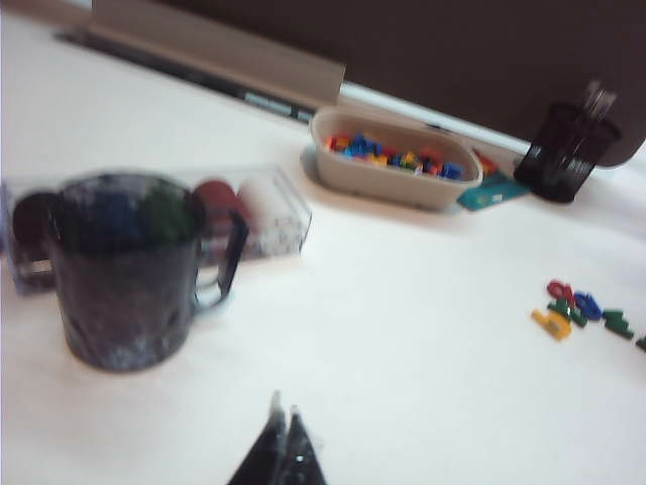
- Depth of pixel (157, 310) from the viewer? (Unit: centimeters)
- Roughly 24.6cm from the viewpoint.
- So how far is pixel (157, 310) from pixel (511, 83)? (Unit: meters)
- Estimated: 0.567m.
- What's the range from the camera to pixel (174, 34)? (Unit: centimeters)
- 64.6cm.
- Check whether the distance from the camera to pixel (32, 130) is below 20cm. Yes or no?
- no
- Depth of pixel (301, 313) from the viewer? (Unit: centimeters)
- 34.3cm from the camera.
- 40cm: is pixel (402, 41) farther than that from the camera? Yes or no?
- yes
